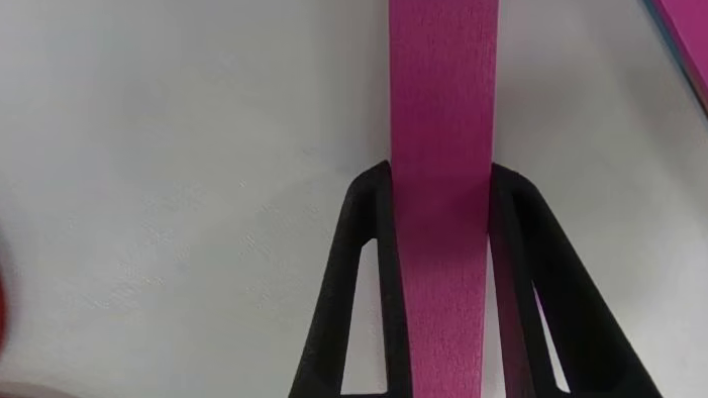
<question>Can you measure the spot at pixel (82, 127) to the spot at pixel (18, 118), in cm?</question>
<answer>It comes to 1.3cm.</answer>
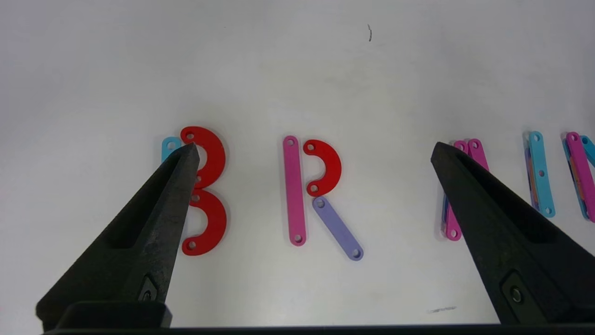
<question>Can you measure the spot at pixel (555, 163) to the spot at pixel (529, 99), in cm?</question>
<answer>It comes to 10.0cm.</answer>
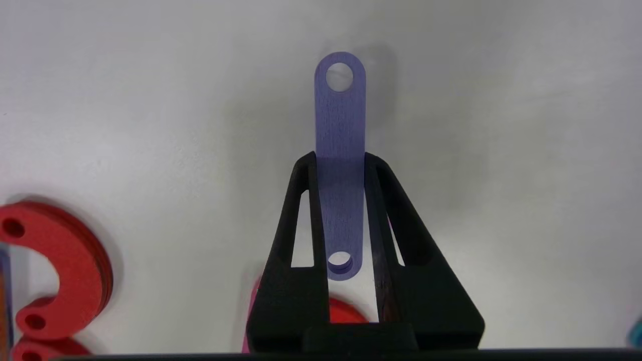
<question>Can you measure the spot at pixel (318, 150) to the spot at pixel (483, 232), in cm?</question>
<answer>It comes to 9.1cm.</answer>
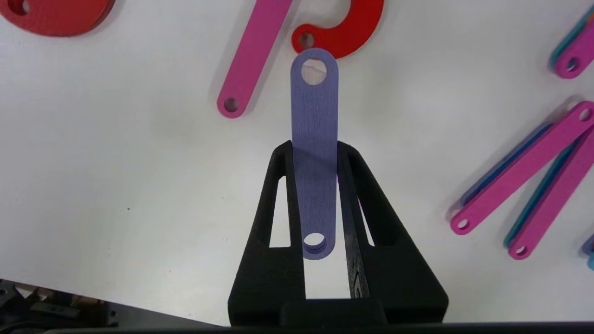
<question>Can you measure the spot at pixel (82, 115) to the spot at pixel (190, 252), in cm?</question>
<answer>It comes to 11.6cm.</answer>
